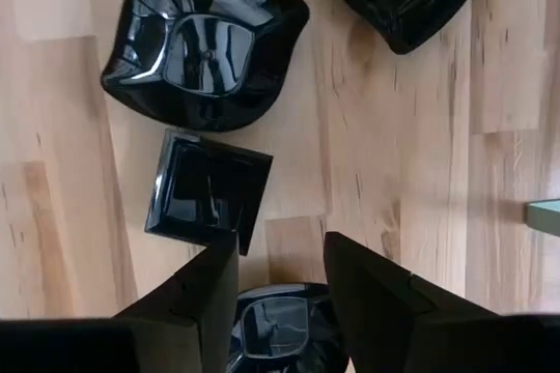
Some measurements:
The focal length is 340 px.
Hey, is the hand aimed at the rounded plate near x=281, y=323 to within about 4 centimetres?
Nope

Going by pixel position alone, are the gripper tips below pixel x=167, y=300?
Nope.

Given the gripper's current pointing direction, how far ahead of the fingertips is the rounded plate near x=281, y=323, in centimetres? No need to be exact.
Around 7 centimetres to go.

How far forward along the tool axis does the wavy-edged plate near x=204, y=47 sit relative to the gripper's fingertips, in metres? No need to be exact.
Around 0.09 metres to go.

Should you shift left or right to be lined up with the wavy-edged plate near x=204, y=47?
Left!

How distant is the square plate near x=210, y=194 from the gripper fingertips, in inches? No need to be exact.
Around 4 inches, I'd say.

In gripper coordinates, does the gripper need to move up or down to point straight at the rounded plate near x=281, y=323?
It's down.

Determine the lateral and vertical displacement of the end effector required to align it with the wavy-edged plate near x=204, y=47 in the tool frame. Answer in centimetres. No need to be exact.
It's 4 centimetres left and 6 centimetres up.

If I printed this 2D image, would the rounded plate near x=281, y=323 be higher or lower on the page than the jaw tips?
In the 2D image, the rounded plate near x=281, y=323 appears lower than the jaw tips.

